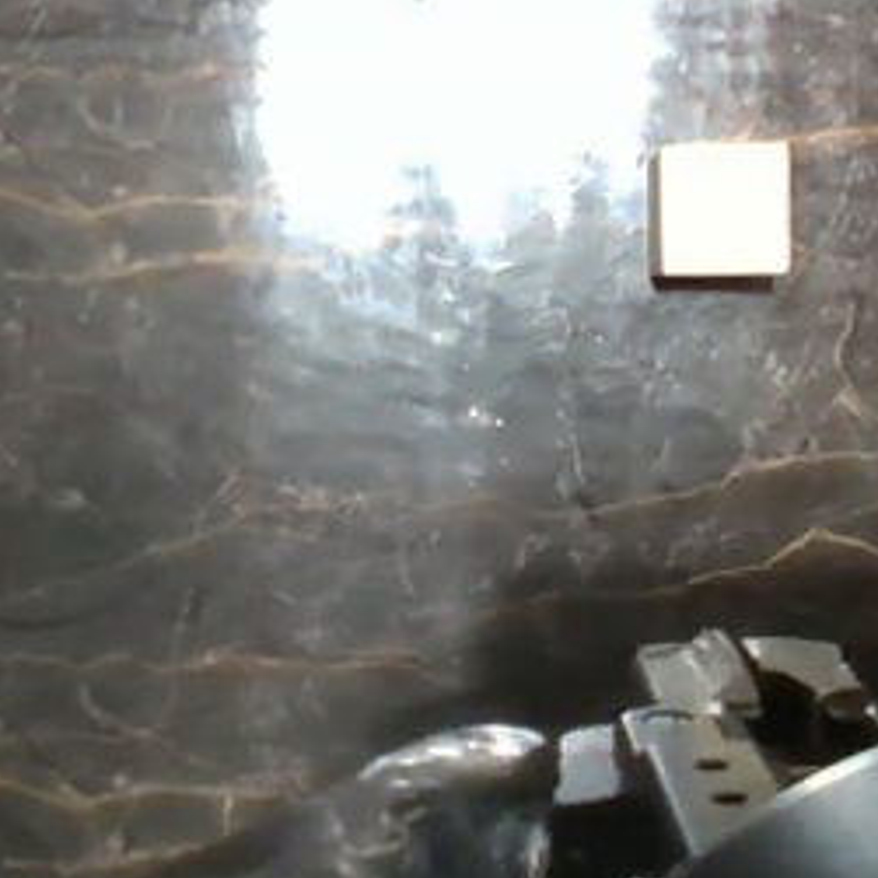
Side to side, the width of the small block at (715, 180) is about 3.1 centimetres.
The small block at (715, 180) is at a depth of 36.5 centimetres.
